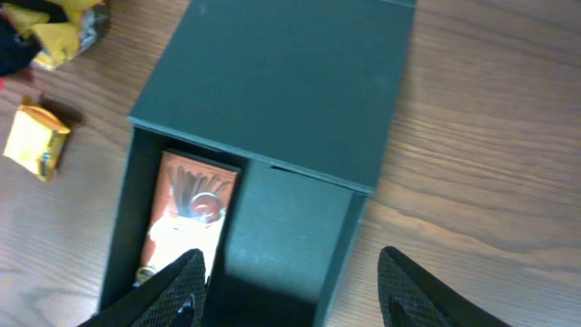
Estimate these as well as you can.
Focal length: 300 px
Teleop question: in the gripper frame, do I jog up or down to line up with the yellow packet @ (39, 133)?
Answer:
down
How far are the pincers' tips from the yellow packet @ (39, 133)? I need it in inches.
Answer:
13.5 inches
